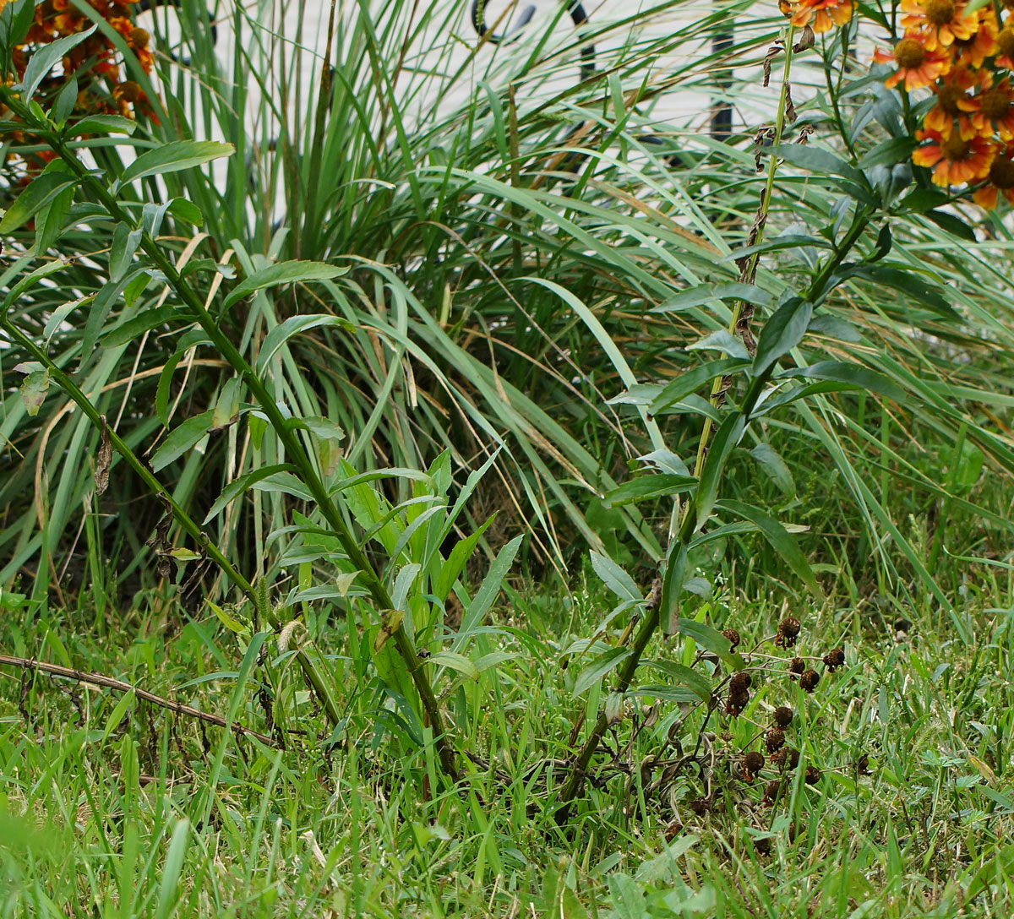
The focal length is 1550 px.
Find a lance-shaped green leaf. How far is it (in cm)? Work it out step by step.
Location: (850, 378)
Opposite edges: (782, 371), (907, 394)
Size in the image = sqrt((907 - 782)^2 + (394 - 371)^2) = 127 px
Actual size ≈ 7.3 cm
Distance = focal length * actual size / size in the image = 1550 * 7.3 / 127 = 89.1 cm
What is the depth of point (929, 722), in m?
1.18
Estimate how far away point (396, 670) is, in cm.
106.6
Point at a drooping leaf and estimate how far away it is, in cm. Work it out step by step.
Location: (284, 278)
Opposite edges: (225, 298), (346, 269)
Size in the image = sqrt((346 - 225)^2 + (298 - 269)^2) = 124 px
Actual size ≈ 7.6 cm
Distance = focal length * actual size / size in the image = 1550 * 7.6 / 124 = 95.0 cm
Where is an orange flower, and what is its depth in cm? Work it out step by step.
Location: (954, 157)
Opposite edges: (913, 152), (992, 163)
Size in the image = sqrt((992 - 913)^2 + (163 - 152)^2) = 80 px
Actual size ≈ 4.2 cm
Distance = focal length * actual size / size in the image = 1550 * 4.2 / 80 = 81.4 cm
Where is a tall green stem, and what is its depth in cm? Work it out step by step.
Location: (689, 513)
Opposite edges: (561, 823), (786, 32)
Size in the image = sqrt((786 - 561)^2 + (823 - 32)^2) = 822 px
Actual size ≈ 51.2 cm
Distance = focal length * actual size / size in the image = 1550 * 51.2 / 822 = 96.5 cm
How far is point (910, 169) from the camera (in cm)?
84.7
